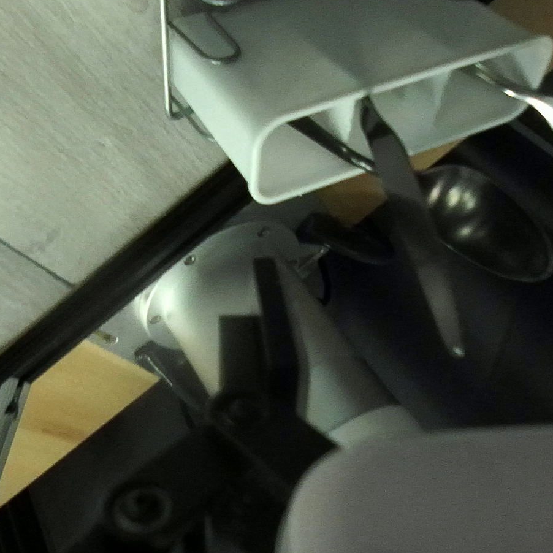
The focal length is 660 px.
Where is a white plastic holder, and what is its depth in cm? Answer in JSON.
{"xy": [373, 35], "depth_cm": 28.6}
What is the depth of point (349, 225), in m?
0.51
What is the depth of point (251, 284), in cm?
42.2
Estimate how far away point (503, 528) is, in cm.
7.2
